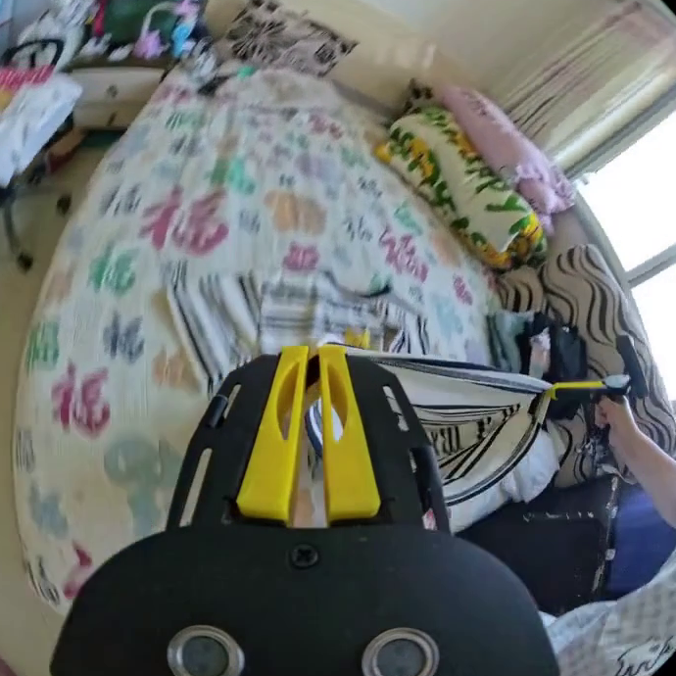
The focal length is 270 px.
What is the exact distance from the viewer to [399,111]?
1299 millimetres

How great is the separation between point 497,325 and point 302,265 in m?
0.711

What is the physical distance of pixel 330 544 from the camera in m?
0.047

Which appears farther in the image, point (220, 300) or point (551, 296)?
point (551, 296)

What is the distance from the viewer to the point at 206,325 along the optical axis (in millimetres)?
430

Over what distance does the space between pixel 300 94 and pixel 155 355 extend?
45.38 inches

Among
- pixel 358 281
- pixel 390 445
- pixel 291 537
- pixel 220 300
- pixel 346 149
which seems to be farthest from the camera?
pixel 346 149

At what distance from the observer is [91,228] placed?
37.4 cm

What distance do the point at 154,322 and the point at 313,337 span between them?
29.0cm

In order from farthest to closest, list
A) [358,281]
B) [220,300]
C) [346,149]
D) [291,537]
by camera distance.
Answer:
1. [346,149]
2. [358,281]
3. [220,300]
4. [291,537]

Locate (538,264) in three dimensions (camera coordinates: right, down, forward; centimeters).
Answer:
(88.5, -32.0, 100.3)

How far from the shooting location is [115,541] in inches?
9.46

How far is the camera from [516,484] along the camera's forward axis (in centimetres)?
68.2

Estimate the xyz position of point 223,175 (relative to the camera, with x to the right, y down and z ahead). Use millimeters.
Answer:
(-276, -406, 573)

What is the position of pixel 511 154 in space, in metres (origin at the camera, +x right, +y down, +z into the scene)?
(0.711, -0.723, 0.827)

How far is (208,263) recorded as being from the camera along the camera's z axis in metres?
0.472

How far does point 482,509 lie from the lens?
0.655 m

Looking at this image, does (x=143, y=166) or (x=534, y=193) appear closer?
(x=143, y=166)

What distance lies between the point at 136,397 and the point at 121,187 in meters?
0.473

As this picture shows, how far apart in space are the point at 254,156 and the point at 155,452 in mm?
764

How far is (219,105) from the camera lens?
0.684 meters

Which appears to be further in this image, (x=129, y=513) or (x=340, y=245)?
(x=340, y=245)
